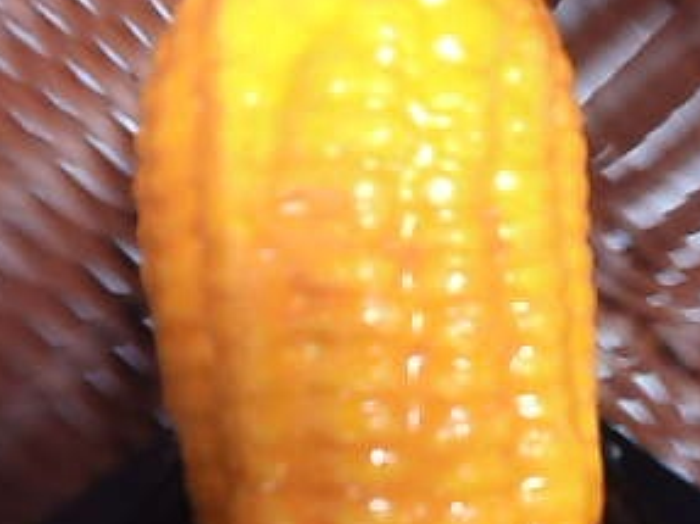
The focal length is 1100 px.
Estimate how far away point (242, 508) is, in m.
0.105
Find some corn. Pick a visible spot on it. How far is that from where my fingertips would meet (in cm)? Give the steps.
Where the fingertips would meet: pixel (390, 454), depth ≈ 13.3 cm
Corn: pixel (359, 181), depth ≈ 10.2 cm
Forward = object depth - fingertip depth = 10.2 - 13.3 = -3.1 cm
Right of the fingertips ≈ -0.3 cm
Down from the fingertips ≈ -3.1 cm
Distance = sqrt(forward^2 + right^2 + down^2) = sqrt((-3.1)^2 + (-0.3)^2 + (-3.1)^2) = 4.4 cm
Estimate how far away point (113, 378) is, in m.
0.170
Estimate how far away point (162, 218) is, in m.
0.110
